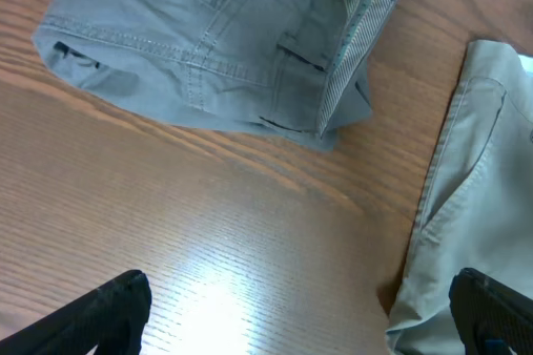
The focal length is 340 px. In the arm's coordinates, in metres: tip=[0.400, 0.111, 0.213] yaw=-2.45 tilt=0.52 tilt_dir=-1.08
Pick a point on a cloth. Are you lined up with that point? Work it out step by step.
Cloth: at (221, 54)
Where the gripper would land: (273, 214)
Gap right in the image ≈ -0.044 m
Gap up in the image ≈ 0.126 m
Image right, in the arm's axes = (cos(yaw), sin(yaw)) = (cos(-2.45), sin(-2.45)) = (-0.770, -0.638)
Image up, in the arm's axes = (-sin(yaw), cos(yaw)) = (0.638, -0.770)
Move = gap right * image right + gap up * image up = -0.044 * (-0.770, -0.638) + 0.126 * (0.638, -0.770) = (0.114, -0.069) m
Target = tip + move = (0.400, 0.111) + (0.114, -0.069) = (0.514, 0.042) m
Distance to move = sqrt(0.114^2 + (-0.069)^2) = 0.133 m
Lined up (within 0.02 m)? 0.133 >= 0.02, so no
